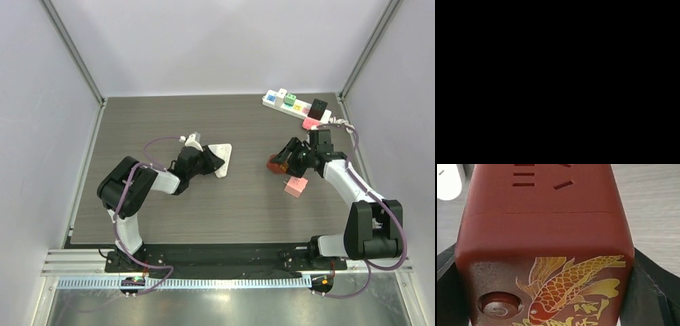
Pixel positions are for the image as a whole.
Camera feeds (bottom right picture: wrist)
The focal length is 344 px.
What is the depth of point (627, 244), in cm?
10.4
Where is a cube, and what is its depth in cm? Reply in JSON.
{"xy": [545, 247], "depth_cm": 10.0}
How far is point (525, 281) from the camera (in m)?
0.107
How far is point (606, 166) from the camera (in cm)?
13.2
